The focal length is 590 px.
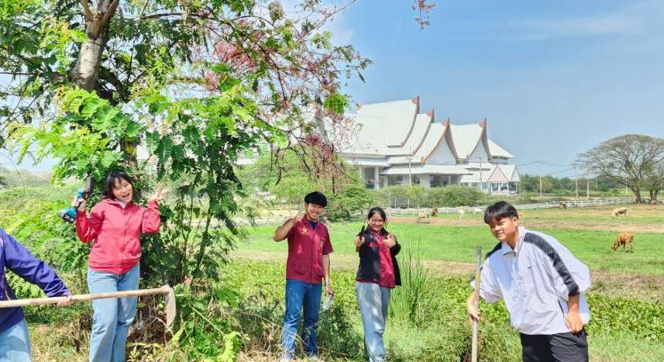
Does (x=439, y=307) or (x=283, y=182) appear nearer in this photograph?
(x=439, y=307)

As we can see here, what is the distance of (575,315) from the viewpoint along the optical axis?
3.52m

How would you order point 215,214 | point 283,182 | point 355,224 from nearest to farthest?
point 215,214
point 283,182
point 355,224

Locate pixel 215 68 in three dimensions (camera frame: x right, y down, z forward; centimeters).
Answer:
(-99, -95, 492)

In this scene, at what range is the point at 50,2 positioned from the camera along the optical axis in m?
6.19

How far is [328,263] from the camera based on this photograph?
5.57 m

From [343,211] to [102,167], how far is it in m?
23.7

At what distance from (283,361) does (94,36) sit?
3.45m

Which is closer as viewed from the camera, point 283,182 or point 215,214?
point 215,214

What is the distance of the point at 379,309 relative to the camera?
5.49 meters

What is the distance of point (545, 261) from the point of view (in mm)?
3599

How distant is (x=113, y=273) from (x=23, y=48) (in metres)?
2.42

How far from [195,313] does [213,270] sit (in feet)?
1.45

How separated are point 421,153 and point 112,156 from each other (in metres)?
46.4

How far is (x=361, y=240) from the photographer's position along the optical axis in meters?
5.60

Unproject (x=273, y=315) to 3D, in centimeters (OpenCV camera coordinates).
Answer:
(-55, 127, 561)

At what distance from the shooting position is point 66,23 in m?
5.07

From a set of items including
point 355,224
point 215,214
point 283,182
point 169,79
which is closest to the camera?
point 215,214

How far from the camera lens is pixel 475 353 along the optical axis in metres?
3.88

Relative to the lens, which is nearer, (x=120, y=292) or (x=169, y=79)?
(x=120, y=292)

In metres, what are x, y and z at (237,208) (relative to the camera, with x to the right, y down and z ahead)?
(-0.79, 0.22, 4.88)

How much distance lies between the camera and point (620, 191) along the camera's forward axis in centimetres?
5639

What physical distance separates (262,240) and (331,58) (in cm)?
2069
